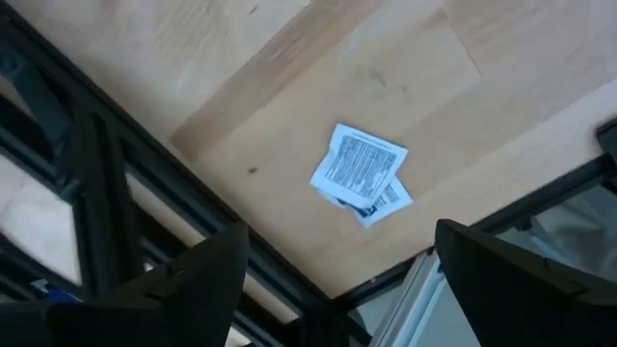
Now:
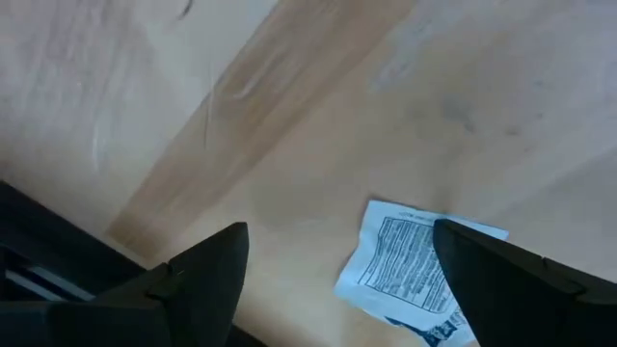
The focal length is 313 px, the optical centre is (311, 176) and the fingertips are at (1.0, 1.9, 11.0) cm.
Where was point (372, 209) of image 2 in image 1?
[338, 129]
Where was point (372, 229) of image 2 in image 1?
[337, 142]
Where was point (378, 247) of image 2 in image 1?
[339, 154]
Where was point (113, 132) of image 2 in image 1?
[195, 71]
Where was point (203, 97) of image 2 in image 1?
[251, 57]
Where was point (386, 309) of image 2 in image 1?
[338, 194]
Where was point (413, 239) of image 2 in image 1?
[359, 150]
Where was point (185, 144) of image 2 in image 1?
[235, 82]
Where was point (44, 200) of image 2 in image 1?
[134, 114]
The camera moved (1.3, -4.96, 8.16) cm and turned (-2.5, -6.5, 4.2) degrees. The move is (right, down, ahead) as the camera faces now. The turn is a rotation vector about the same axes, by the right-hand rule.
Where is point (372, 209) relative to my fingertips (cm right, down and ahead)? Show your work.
In image 1: (338, 129)
Lens distortion: small
Corrected for the turn = (338, 129) rotated by (2.5, 6.5, -4.2) degrees = (370, 111)
Disparity in y = 111 − 209 = -98 px
Pixels from centre = 111 − 176 = -65 px
Depth = (focal length × move down − pixels from centre × move ahead) ÷ disparity = (313 × (-4.96) − (-65) × 8.16) ÷ (-98) = (-1552.48 − (-530.4)) ÷ (-98) = -1022.08 ÷ (-98) = 10.4 cm
Right of the camera = (x − centre x) × depth ÷ focal length = (372 − 311) × 10.4 ÷ 313 = 2.0 cm
Down from the camera = (y − centre y) × depth ÷ focal length = (209 − 176) × 10.4 ÷ 313 = 1.1 cm
From the fingertips = (right, down, depth) − fingertips = (2.0, 1.1, 10.4) − (1.0, 1.9, 11.0) = (1.0, -0.8, -0.6) cm
If I closed now, would that point be between the fingertips? yes
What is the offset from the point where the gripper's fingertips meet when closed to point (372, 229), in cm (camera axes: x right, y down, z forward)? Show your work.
In image 1: (337, 142)
Lens distortion: small
Corrected for the turn = (337, 142) rotated by (2.5, 6.5, -4.2) degrees = (370, 124)
Disparity in y = 124 − 229 = -105 px
Pixels from centre = 124 − 176 = -52 px
Depth = (focal length × move down − pixels from centre × move ahead) ÷ disparity = (313 × (-4.96) − (-52) × 8.16) ÷ (-105) = (-1552.48 − (-424.32)) ÷ (-105) = -1128.16 ÷ (-105) = 10.7 cm
Right of the camera = (x − centre x) × depth ÷ focal length = (372 − 311) × 10.7 ÷ 313 = 2.1 cm
Down from the camera = (y − centre y) × depth ÷ focal length = (229 − 176) × 10.7 ÷ 313 = 1.8 cm
From the fingertips = (right, down, depth) − fingertips = (2.1, 1.8, 10.7) − (1.0, 1.9, 11.0) = (1.1, -0.1, -0.3) cm
If I closed now, would that point be between the fingertips? yes
